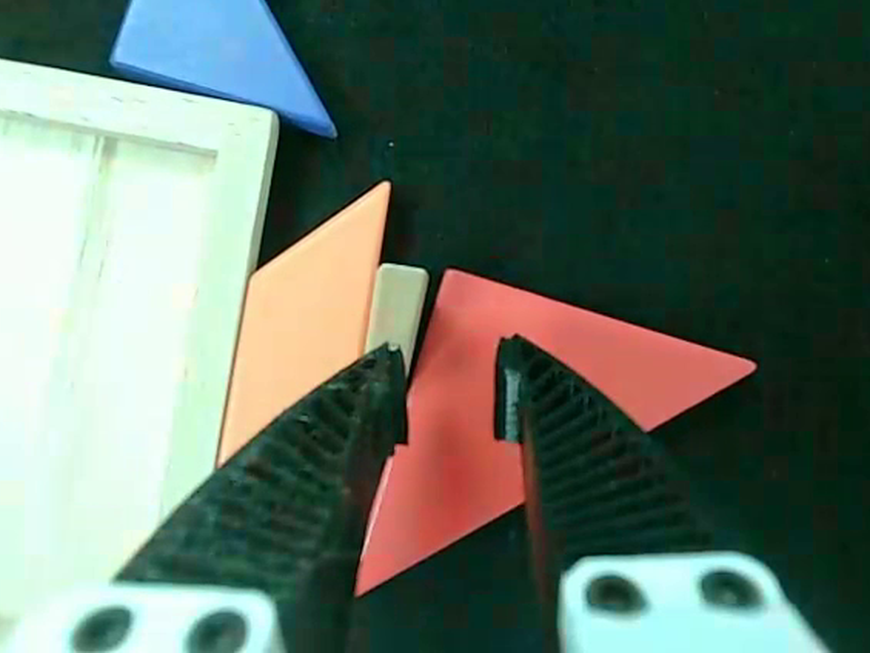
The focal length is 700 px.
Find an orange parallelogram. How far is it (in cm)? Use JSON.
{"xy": [307, 338], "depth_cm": 14.2}
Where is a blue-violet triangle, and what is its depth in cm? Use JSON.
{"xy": [208, 22], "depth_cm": 14.4}
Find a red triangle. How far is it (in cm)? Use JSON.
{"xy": [595, 351], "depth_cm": 14.7}
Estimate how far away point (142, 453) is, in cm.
14.0
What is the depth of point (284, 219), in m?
0.15
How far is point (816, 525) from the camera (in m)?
0.15
